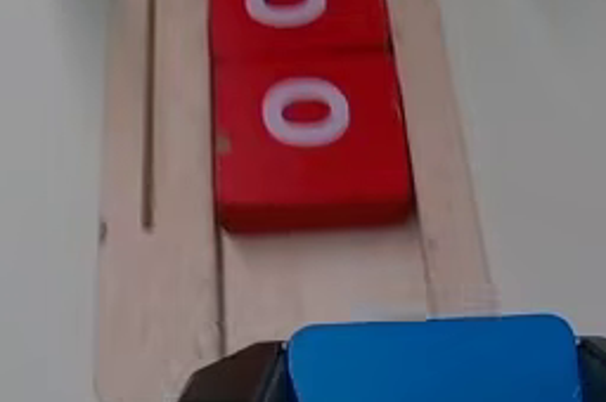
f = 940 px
[request] If I'm looking through this camera, how far away is the long pale wooden tray?
[reply] 15.1 cm
[request] How wide do my fingers need to spread to hold the red block located at <311, 147>?
[reply] 3.0 cm
[request] The red block located at <311, 147> is how far from the camera?
[reply] 14.9 cm
